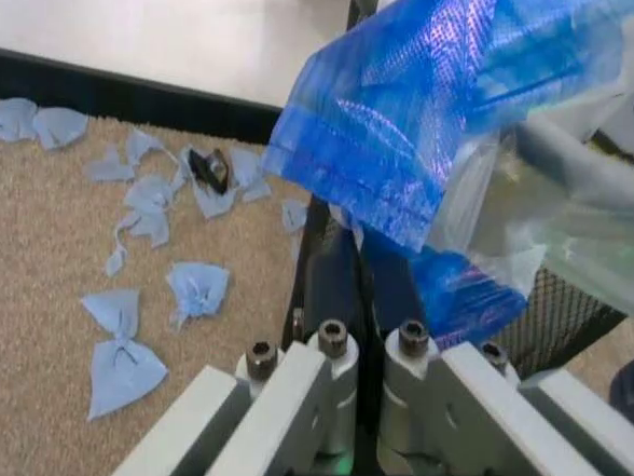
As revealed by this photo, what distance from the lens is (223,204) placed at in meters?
0.44

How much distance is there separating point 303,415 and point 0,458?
0.30 meters

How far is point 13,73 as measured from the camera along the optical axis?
16.11 inches

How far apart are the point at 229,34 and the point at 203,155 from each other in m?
0.12

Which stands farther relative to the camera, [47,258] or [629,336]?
[629,336]

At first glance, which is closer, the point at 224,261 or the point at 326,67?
the point at 326,67

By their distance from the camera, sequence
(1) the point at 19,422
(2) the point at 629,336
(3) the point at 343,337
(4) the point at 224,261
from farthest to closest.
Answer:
(2) the point at 629,336 > (4) the point at 224,261 > (1) the point at 19,422 > (3) the point at 343,337

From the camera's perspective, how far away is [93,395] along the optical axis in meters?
0.28

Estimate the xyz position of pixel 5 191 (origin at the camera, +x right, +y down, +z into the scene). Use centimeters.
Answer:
(-32.0, -3.6, 36.0)

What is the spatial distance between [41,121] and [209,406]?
0.48 meters

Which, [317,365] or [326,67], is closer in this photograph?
[317,365]

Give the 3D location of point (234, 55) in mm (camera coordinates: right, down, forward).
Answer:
(-107, -179, 458)

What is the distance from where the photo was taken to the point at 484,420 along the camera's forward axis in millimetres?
62

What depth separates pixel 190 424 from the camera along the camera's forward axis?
2.57 inches

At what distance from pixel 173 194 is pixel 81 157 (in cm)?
10.9

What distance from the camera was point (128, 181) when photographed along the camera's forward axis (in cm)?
41.3

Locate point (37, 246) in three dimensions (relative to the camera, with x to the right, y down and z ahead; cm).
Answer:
(-27.1, 0.6, 33.8)

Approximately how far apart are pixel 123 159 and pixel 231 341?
227 mm

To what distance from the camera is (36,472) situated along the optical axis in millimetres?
248

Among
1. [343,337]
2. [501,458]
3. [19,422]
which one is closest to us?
[501,458]

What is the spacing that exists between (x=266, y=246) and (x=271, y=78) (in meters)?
0.18

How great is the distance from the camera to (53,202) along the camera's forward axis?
0.37 meters

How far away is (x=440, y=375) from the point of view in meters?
0.07
